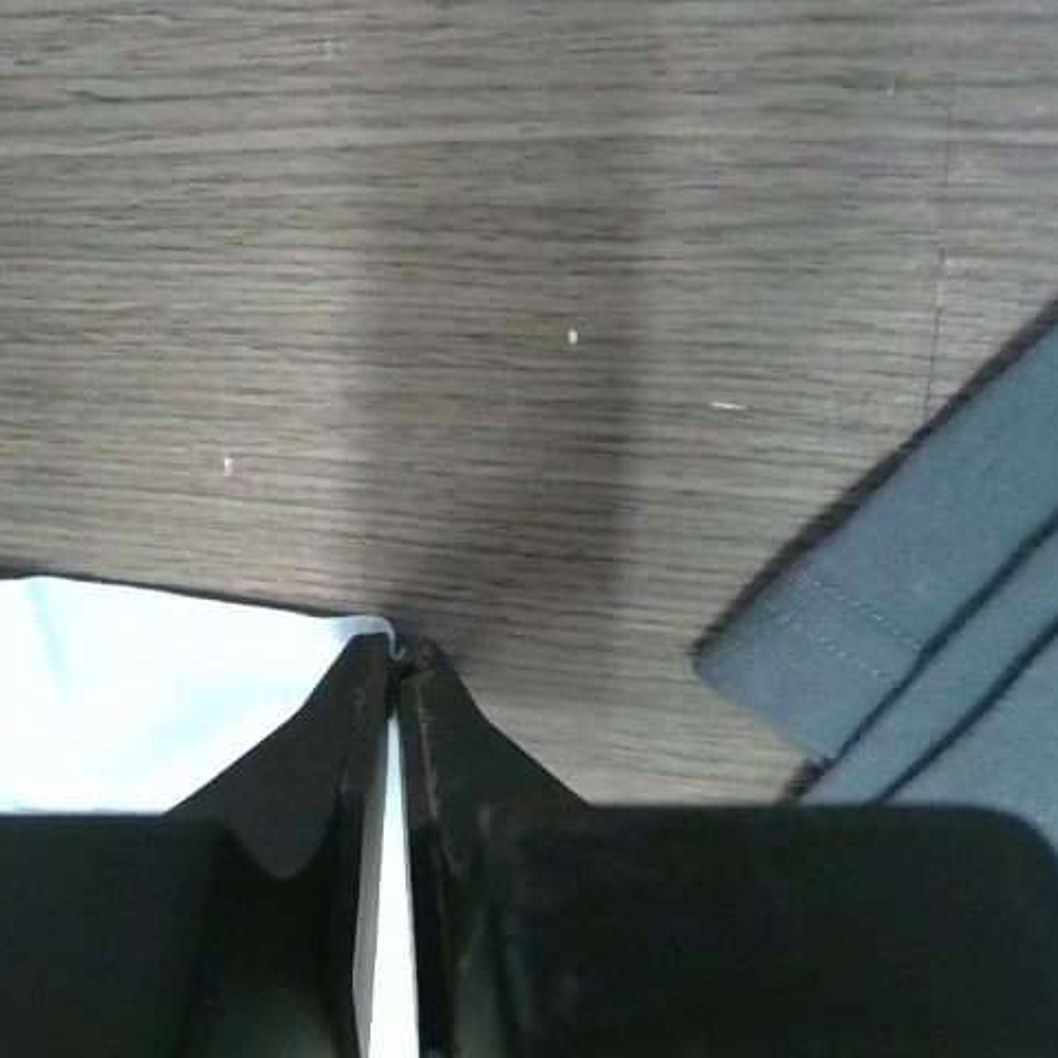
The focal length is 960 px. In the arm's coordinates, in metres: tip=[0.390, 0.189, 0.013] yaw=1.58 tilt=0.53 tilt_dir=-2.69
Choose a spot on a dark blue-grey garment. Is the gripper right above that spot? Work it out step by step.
Dark blue-grey garment: pixel (1052, 649)
Where the gripper would land: (390, 652)
Offset right in the picture ≈ 0.088 m
Offset up in the picture ≈ 0.016 m
Picture right, in the arm's axes = (cos(yaw), sin(yaw)) = (cos(1.58), sin(1.58)) = (-0.009, 1.000)
Picture up, in the arm's axes = (-sin(yaw), cos(yaw)) = (-1.000, -0.009)
Move = offset right * picture right + offset up * picture up = 0.088 * (-0.009, 1.000) + 0.016 * (-1.000, -0.009) = (-0.017, 0.088) m
Target = tip + move = (0.390, 0.189) + (-0.017, 0.088) = (0.373, 0.277) m
Length of the move = sqrt((-0.017)^2 + 0.088^2) = 0.090 m
Lined up (within 0.02 m)? 0.090 >= 0.02, so no
